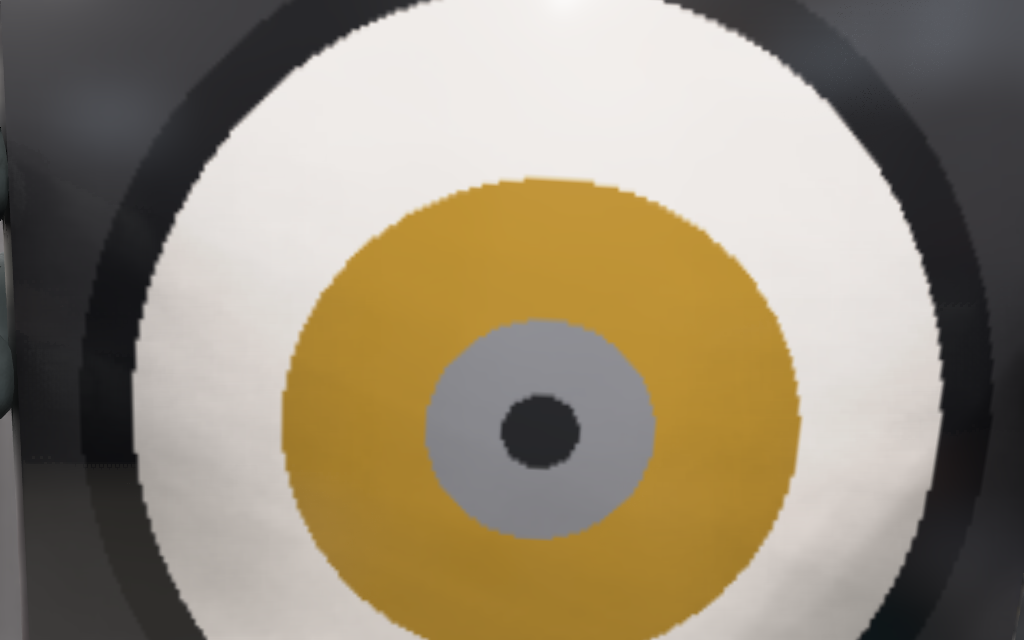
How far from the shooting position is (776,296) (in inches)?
4.57

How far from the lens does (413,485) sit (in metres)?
0.120

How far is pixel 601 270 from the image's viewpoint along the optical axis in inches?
4.53

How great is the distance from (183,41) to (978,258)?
95 mm

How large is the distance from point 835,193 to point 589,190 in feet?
0.094

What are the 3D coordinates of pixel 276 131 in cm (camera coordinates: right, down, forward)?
(-2.7, -2.1, 11.1)

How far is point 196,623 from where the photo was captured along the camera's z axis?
0.403 ft

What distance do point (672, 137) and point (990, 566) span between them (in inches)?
2.68

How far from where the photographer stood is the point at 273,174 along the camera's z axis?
112 mm

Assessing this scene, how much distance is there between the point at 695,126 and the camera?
0.112 metres

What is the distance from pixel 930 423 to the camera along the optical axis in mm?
120

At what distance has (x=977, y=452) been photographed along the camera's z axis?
0.396ft

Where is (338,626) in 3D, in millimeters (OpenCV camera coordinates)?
(-22, 39, 123)

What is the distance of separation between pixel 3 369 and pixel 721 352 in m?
0.086

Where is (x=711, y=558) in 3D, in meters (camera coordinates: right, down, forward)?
(0.025, 0.030, 0.123)

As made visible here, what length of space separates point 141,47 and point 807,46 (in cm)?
7.5

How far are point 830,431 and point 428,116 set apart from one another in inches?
2.42

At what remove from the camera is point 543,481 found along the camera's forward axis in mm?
120
